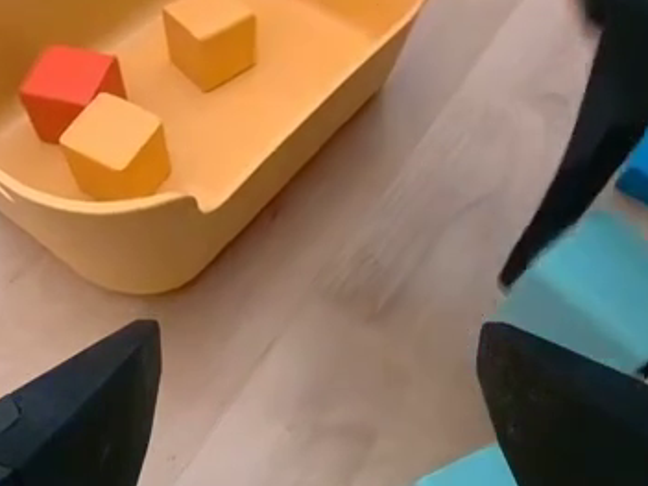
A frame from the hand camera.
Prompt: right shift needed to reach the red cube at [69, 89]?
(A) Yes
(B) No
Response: B

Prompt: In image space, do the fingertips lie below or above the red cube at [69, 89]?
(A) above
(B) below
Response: B

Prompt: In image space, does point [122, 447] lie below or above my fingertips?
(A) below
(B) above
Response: A

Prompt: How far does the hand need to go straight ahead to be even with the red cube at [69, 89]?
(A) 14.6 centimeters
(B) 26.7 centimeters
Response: A

